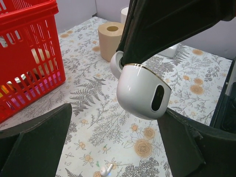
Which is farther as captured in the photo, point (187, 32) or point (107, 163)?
point (107, 163)

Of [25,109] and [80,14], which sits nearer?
[25,109]

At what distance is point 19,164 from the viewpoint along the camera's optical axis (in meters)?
0.072

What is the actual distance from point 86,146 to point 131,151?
0.343ft

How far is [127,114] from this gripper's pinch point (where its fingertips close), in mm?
252

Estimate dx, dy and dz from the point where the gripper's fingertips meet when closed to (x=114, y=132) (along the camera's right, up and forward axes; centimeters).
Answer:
(-0.1, -8.8, 21.2)

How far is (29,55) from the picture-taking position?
0.327m

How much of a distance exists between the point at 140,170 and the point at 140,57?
27.0 cm

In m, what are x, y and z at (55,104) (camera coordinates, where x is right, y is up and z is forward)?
(-0.174, -0.042, 0.421)

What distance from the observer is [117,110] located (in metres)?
0.404

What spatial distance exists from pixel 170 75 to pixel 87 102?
29.5 centimetres

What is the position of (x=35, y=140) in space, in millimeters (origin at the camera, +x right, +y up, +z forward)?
(-47, -30, 85)

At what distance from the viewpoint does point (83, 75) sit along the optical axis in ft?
1.644

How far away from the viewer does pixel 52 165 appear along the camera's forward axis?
109 millimetres

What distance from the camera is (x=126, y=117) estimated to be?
15.26 inches

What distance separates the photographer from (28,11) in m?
0.268

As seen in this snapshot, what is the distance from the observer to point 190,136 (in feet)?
0.270

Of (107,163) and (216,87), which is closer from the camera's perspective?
(107,163)

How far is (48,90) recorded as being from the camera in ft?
1.431

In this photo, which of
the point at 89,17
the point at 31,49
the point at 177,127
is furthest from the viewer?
the point at 89,17

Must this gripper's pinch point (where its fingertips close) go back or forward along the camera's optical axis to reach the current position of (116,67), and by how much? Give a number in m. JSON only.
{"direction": "back", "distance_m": 0.035}

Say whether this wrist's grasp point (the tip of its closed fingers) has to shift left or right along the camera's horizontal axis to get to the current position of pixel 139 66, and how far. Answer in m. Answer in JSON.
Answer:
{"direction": "right", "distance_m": 0.017}

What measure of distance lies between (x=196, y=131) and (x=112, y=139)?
29.1 centimetres

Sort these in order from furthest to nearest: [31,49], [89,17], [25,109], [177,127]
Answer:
[89,17] → [25,109] → [31,49] → [177,127]

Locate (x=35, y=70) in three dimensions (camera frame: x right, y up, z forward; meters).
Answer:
(-0.208, 0.050, 0.376)

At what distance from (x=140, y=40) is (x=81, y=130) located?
307 millimetres

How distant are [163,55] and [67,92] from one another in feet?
1.264
